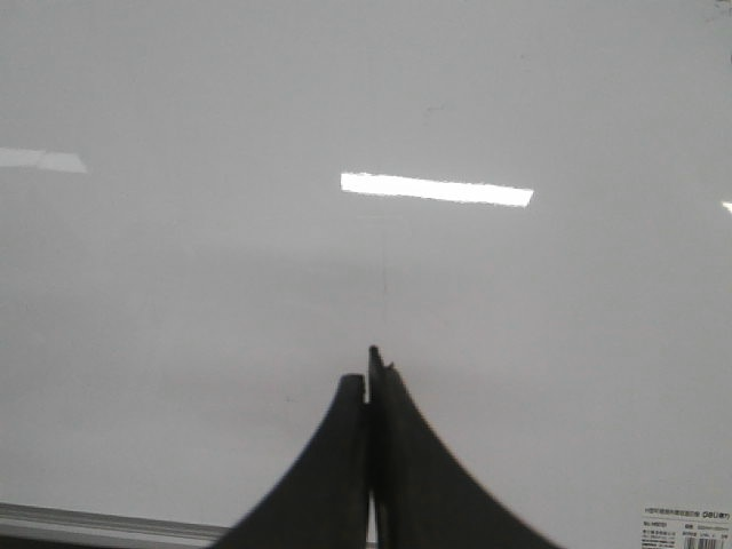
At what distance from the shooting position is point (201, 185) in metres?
0.315

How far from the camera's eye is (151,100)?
0.316 metres

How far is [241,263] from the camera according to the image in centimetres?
31.5

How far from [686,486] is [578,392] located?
0.080 m

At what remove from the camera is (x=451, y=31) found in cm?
30.5

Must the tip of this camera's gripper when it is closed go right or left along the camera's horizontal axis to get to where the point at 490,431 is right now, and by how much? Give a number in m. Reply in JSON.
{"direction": "right", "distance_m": 0.067}

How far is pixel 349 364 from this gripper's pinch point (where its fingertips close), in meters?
0.199

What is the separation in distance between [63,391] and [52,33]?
0.203m

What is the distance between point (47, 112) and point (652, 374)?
364mm

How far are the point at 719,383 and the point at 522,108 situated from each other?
0.598 feet

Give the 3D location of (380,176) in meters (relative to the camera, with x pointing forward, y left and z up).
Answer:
(0.309, -0.010, 0.046)

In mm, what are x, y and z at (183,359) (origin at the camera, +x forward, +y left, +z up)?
(321, 102, -56)

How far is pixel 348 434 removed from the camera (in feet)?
0.288

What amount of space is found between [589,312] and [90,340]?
27.9 centimetres

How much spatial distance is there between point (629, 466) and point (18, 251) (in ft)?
1.186

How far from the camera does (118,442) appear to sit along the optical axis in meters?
0.328

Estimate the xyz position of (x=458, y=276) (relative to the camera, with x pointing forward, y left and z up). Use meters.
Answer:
(0.308, -0.052, -0.008)

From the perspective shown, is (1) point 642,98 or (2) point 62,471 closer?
(1) point 642,98

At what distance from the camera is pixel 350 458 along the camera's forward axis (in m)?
0.081

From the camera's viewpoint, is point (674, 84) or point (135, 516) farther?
point (135, 516)

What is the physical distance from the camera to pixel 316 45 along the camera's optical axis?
309 millimetres

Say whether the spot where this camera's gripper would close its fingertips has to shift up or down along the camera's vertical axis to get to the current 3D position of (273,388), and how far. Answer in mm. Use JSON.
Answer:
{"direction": "down", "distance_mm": 40}

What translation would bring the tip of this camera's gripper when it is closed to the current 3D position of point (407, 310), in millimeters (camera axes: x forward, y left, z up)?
(193, -22, 5)

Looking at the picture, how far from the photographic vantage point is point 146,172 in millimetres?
317
